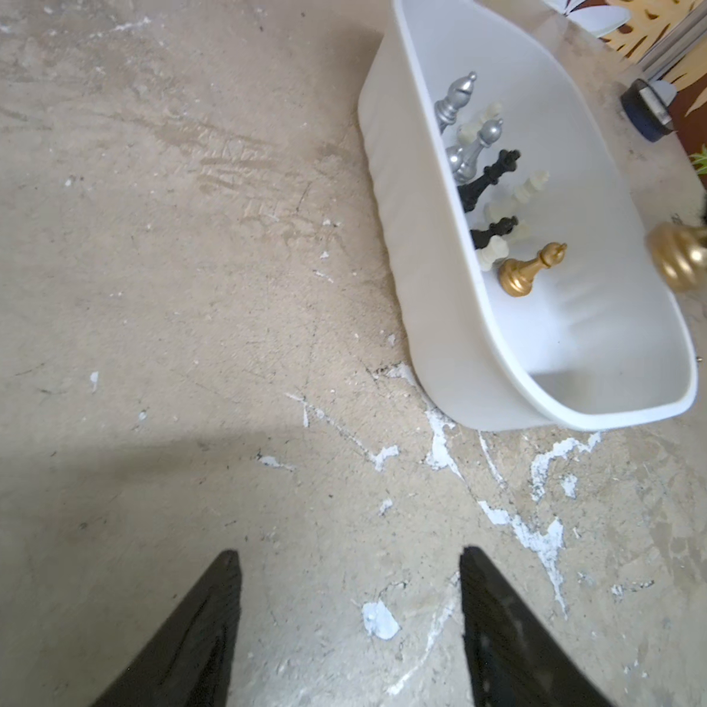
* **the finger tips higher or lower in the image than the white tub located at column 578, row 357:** Lower.
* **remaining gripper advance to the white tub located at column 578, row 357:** 17.2 centimeters.
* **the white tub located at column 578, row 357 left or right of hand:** Right.
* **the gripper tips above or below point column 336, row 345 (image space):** Below.
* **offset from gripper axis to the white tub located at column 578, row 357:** Right 15.0 centimeters / down 3.8 centimeters.
